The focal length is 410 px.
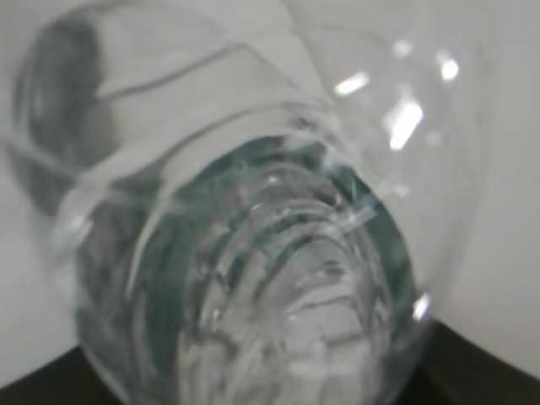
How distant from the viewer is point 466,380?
0.207ft

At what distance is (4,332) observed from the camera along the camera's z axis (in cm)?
24.4

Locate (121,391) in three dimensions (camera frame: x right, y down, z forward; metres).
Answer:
(-0.024, 0.033, 0.067)

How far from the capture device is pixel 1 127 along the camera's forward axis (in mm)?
273

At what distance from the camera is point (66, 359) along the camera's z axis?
0.073 metres

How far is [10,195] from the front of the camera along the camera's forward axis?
10.41 inches

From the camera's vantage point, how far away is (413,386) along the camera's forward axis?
70 millimetres

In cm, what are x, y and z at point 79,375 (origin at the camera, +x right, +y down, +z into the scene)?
(-3.1, 3.0, 6.7)

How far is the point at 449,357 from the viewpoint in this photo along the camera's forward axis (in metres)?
0.070

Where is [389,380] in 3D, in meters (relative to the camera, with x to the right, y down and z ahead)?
(0.024, 0.039, 0.085)

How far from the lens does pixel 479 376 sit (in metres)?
0.064

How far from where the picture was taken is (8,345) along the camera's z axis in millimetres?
244

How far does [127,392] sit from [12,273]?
229mm
